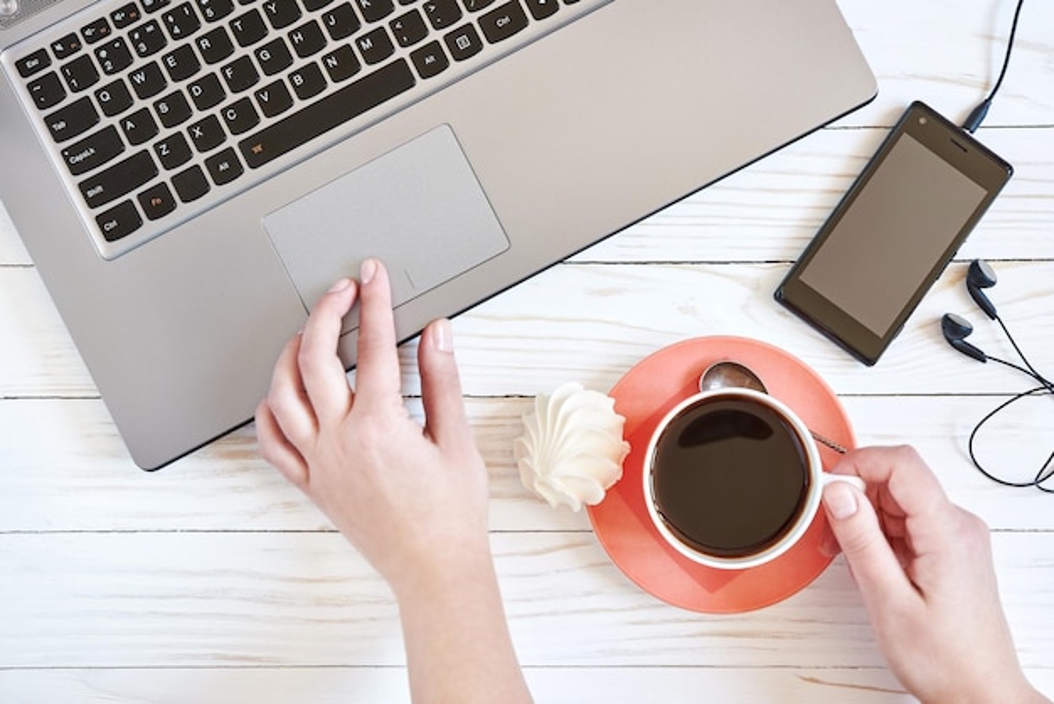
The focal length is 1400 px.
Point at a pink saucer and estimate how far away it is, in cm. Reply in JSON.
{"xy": [630, 502], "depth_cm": 70.0}
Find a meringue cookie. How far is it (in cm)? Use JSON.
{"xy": [571, 447], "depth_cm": 68.3}
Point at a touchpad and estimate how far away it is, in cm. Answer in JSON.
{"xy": [391, 223], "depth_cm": 69.0}
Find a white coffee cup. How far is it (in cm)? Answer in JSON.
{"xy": [733, 479], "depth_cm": 67.2}
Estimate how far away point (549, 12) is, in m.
0.680
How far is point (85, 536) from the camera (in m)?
0.736
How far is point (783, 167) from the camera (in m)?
0.730
